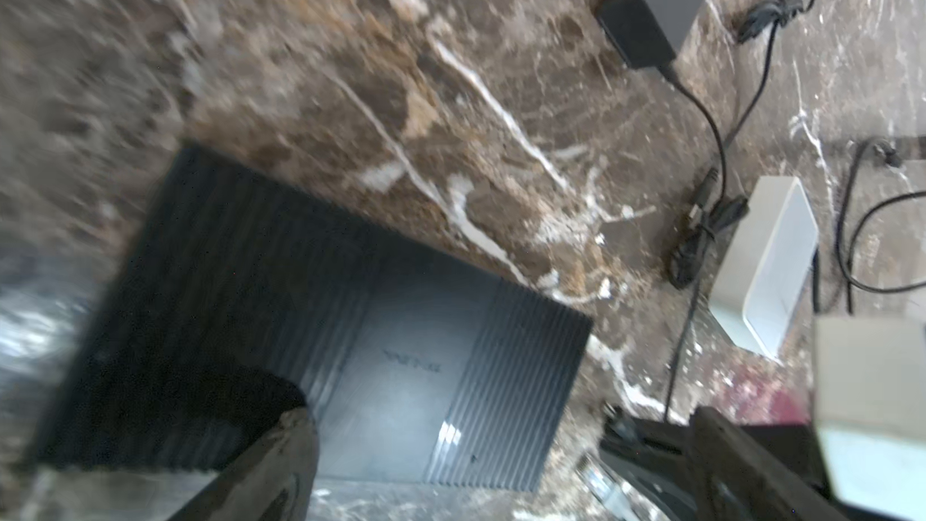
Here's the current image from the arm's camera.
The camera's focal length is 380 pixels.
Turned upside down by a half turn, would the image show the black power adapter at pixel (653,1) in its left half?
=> Yes.
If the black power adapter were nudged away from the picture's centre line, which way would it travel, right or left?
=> Right.
